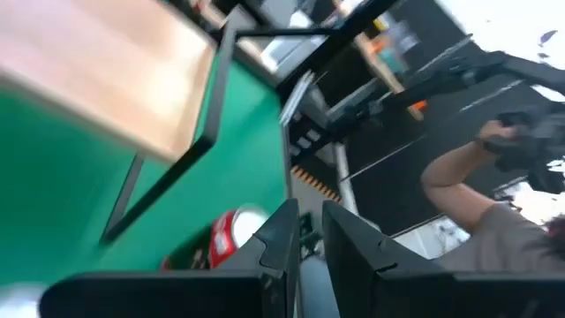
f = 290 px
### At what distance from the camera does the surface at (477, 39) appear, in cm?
247.6 centimeters

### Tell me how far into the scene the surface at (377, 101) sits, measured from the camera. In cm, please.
84.9 centimeters

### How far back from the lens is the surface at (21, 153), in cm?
26.4 centimeters

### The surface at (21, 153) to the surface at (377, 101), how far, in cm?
80.2 centimeters

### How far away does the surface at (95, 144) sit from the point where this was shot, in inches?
12.8 inches

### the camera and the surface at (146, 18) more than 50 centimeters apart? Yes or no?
no

